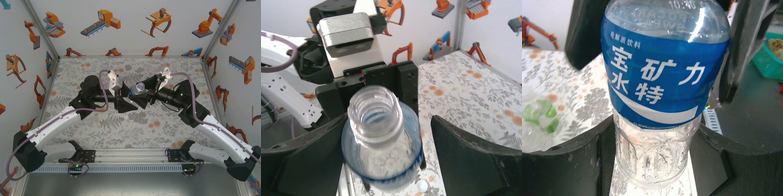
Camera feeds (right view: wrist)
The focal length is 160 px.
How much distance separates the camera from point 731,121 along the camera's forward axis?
53.6 centimetres

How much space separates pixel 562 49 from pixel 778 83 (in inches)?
39.43

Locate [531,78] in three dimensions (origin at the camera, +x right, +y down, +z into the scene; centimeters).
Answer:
(-42.7, -7.2, 56.5)

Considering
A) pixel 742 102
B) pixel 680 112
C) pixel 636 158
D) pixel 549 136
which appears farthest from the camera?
pixel 742 102

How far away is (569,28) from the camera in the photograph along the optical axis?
83 mm

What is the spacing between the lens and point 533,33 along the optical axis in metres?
0.69

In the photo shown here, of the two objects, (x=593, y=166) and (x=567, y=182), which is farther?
(x=593, y=166)

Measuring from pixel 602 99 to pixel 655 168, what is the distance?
1.502 ft

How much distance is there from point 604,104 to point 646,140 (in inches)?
17.98

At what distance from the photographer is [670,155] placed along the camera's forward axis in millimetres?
110

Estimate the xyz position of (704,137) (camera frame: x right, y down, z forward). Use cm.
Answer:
(3.1, 2.3, 9.2)

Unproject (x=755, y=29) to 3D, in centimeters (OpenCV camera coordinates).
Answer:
(4.1, -2.7, 6.2)

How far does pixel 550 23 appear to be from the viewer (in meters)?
0.66

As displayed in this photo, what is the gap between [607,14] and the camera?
69 mm

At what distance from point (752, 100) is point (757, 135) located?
0.16 metres

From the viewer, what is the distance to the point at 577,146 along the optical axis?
0.08m

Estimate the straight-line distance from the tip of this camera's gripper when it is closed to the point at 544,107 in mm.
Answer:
341

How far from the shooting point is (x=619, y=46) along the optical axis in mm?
65

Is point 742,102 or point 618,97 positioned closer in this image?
point 618,97

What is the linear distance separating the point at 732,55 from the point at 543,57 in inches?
29.77

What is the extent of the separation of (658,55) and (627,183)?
1.308 feet

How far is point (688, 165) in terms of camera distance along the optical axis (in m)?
0.43

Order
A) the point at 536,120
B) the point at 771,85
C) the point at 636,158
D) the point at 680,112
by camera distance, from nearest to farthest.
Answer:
the point at 680,112, the point at 636,158, the point at 536,120, the point at 771,85

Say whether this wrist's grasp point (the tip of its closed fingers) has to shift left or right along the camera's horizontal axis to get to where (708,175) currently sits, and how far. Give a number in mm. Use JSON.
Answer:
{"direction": "right", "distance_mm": 30}

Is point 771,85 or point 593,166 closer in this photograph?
point 593,166

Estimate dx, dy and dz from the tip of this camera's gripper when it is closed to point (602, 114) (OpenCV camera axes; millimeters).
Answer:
(-155, 32, 354)

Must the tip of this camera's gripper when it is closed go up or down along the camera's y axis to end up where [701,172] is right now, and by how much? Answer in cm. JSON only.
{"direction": "down", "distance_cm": 2.7}
